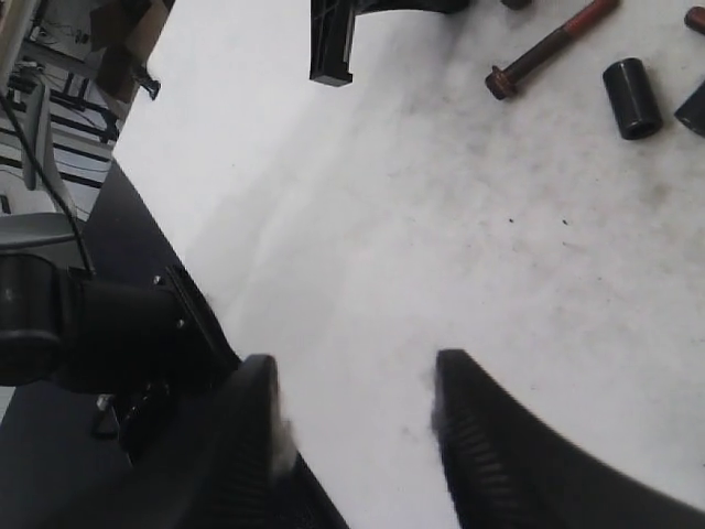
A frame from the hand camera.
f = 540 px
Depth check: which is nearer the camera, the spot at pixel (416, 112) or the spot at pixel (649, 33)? the spot at pixel (649, 33)
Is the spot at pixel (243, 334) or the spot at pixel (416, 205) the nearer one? the spot at pixel (416, 205)
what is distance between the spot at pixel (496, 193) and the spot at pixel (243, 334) 24.4 centimetres
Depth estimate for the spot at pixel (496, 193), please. 30.3 centimetres
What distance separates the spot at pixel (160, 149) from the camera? 62.8 centimetres
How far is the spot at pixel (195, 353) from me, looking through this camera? 47.3 centimetres
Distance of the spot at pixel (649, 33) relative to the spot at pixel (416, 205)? 15.0 centimetres
